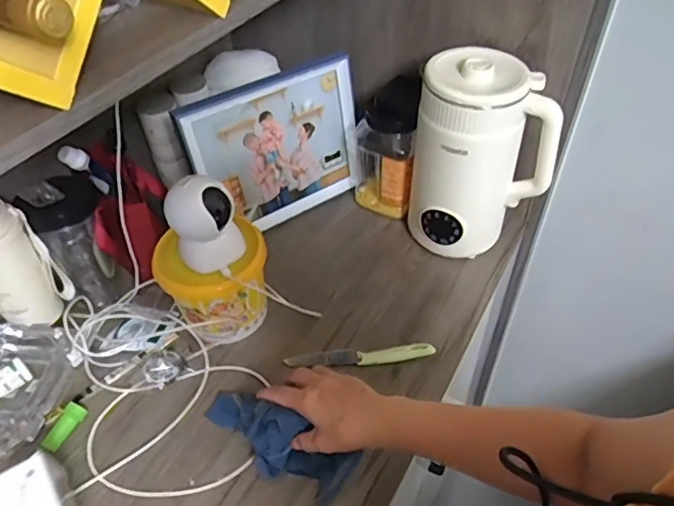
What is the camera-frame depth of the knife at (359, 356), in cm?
69.8
